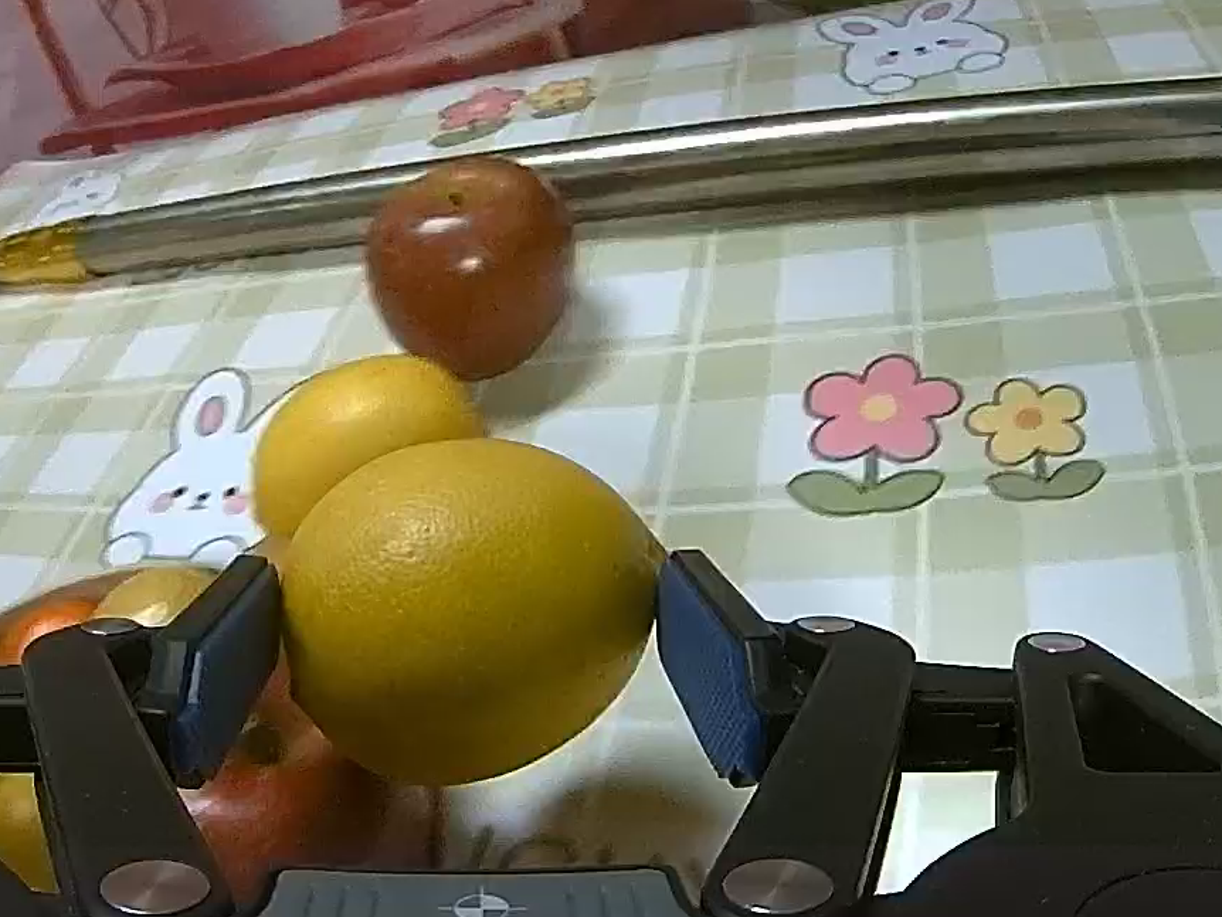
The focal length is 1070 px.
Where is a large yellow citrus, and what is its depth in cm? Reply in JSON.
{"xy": [469, 608], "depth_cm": 12.3}
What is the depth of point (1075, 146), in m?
0.285
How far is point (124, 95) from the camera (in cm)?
80.4
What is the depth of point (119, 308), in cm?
45.8
